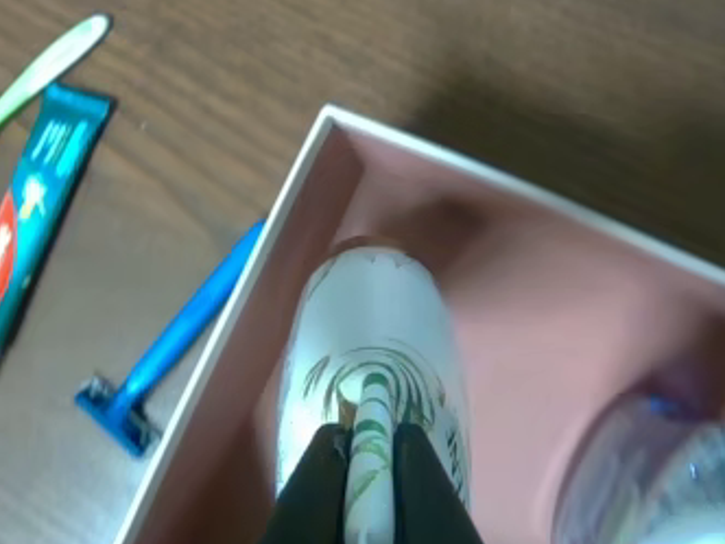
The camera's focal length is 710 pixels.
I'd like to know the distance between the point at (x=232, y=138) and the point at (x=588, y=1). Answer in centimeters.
16.8
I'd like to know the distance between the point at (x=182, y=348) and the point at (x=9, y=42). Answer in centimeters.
17.4
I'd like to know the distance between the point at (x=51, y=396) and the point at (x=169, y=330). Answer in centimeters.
6.6
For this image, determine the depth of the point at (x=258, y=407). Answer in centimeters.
30.8
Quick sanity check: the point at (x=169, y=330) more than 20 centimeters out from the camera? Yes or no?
yes
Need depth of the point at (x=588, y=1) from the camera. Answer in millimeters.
300
